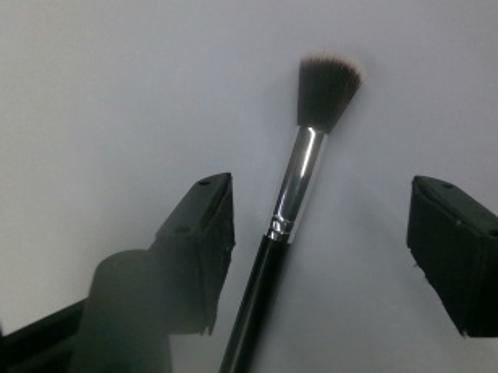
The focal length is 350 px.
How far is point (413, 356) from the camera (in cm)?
14.3
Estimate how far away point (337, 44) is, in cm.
15.0
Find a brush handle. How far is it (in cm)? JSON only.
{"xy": [265, 273], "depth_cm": 14.2}
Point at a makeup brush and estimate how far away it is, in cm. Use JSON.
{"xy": [330, 78], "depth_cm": 12.2}
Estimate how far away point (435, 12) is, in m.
0.145
